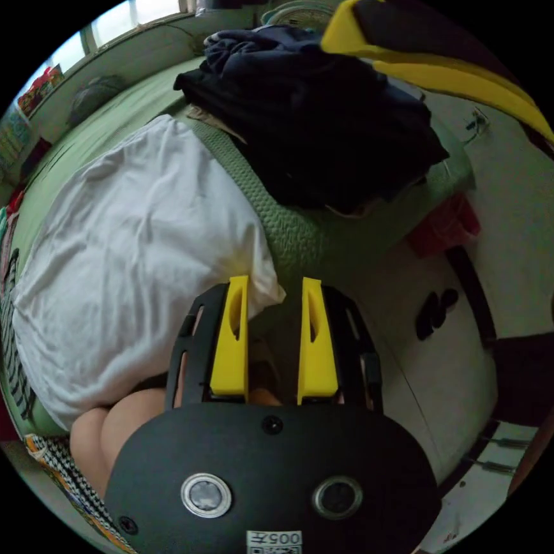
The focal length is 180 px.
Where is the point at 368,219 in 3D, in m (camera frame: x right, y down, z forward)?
(0.123, -0.079, 0.218)

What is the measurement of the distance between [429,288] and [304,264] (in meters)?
0.948

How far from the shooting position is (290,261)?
0.197 meters

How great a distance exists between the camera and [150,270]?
169 millimetres

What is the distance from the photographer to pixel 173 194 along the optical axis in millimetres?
189

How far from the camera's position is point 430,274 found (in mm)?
765

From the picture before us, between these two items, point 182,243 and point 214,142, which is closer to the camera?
point 182,243

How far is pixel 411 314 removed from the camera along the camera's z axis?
70.7 cm

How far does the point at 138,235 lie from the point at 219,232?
109 mm

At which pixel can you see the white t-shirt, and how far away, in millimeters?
(127, 253), 173 millimeters

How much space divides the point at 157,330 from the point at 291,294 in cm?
15.6

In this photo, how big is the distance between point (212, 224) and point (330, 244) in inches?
5.35

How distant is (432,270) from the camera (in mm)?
772

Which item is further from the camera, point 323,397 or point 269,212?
point 269,212

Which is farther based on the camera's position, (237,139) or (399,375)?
(399,375)

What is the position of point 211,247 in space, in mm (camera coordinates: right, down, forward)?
(-66, -30, 176)

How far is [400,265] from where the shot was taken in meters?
0.768

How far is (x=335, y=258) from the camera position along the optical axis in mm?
219
